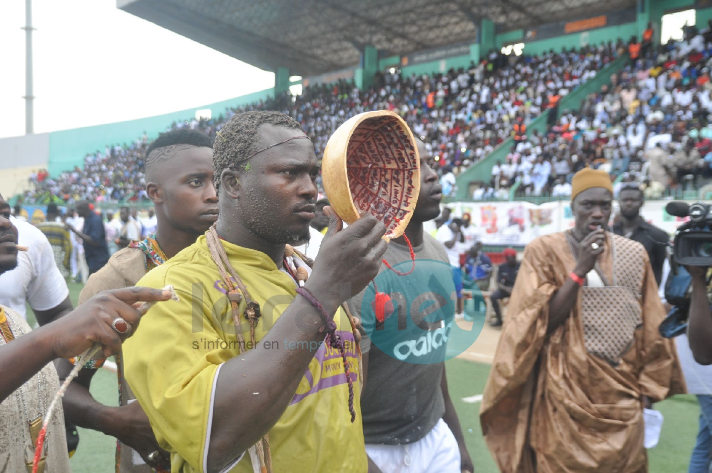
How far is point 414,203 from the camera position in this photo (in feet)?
5.57

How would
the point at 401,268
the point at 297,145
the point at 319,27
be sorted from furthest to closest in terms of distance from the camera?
the point at 319,27 > the point at 401,268 > the point at 297,145

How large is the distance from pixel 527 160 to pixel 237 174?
643 inches

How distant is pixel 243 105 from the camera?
1334 inches

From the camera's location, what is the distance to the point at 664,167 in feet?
40.0

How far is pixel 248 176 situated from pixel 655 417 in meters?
3.09

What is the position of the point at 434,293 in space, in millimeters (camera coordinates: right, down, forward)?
(386, 282, 2775)

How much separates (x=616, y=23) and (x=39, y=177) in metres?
35.1

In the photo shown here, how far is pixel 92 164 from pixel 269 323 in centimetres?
3955

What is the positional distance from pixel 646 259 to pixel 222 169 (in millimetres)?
2894

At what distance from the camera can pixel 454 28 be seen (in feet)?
87.7

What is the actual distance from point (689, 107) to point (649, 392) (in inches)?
551

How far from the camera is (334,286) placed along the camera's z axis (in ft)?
4.53

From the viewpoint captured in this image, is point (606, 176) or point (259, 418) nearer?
point (259, 418)

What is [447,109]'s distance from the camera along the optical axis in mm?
23688

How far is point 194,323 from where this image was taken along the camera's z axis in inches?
56.1

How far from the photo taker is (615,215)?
322 inches

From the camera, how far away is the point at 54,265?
3055 millimetres

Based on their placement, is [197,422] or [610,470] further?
[610,470]

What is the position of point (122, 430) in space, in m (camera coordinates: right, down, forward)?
(-0.80, 0.66, 1.92)

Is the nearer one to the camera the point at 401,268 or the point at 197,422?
the point at 197,422

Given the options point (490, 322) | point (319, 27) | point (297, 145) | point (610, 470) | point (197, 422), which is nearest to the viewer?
point (197, 422)

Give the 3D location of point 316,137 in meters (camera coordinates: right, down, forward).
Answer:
(-1.89, -4.72, 26.88)
